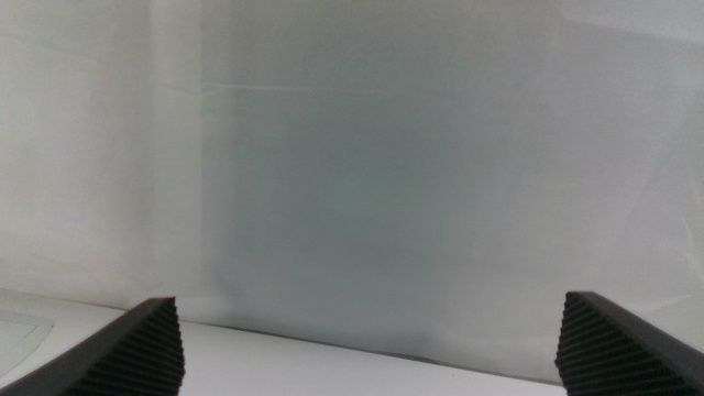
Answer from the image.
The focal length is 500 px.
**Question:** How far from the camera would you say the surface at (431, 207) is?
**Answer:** roughly 21.6 in

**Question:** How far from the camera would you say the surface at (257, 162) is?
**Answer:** roughly 21.7 in

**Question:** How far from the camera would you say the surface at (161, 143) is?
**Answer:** roughly 21.9 in

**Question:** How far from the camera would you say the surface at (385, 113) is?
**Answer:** roughly 20.3 in

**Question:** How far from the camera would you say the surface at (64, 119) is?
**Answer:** roughly 22.1 in

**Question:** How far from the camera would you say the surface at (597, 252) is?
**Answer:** roughly 21.6 in

